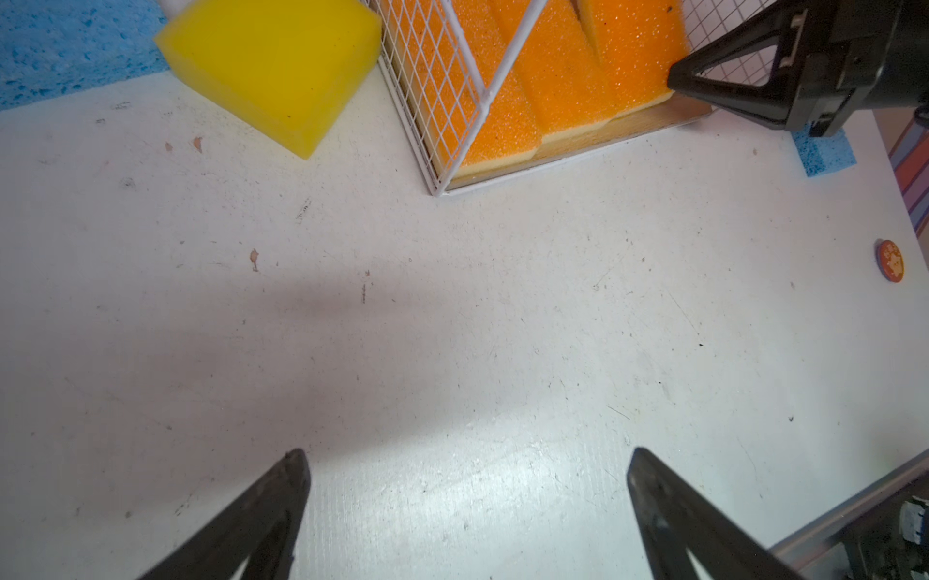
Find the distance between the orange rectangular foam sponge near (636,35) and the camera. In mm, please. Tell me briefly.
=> 242mm from the camera.
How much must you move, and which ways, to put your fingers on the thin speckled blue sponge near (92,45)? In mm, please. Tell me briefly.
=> You'd move 172mm to the left, 113mm up and 121mm forward.
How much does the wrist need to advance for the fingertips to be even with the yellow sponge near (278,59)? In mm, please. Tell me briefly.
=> 136mm.
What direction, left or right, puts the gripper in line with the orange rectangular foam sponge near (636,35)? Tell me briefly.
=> Right!
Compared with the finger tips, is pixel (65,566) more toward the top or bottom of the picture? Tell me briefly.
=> Pixel (65,566) is closer to the bottom edge than the finger tips.
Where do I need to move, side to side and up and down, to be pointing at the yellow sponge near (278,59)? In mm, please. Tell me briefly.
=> Roughly 94mm to the left and 110mm up.
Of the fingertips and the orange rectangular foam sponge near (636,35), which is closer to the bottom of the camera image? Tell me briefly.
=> The fingertips are nearer the bottom of the camera image than the orange rectangular foam sponge near (636,35).
